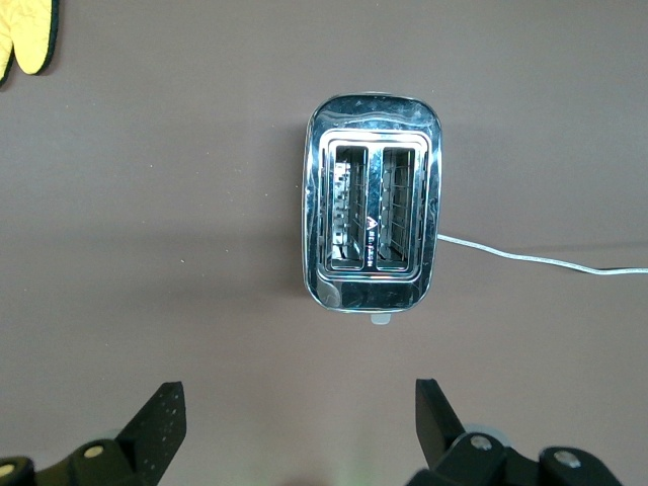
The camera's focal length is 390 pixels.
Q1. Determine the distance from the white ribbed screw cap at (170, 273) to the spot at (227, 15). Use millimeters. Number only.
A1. No white ribbed screw cap in view.

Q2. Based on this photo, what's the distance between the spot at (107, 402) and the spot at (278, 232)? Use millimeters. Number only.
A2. 421

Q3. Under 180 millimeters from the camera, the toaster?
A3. No.

